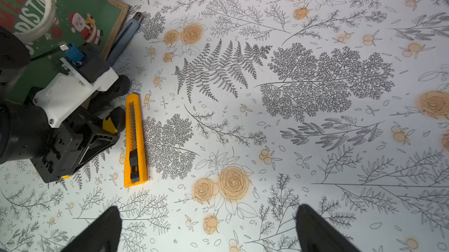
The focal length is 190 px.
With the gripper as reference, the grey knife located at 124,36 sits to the left.
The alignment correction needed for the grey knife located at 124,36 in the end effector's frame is 15.9 cm left and 4.3 cm up.
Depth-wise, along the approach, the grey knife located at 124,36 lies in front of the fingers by 31.5 cm.
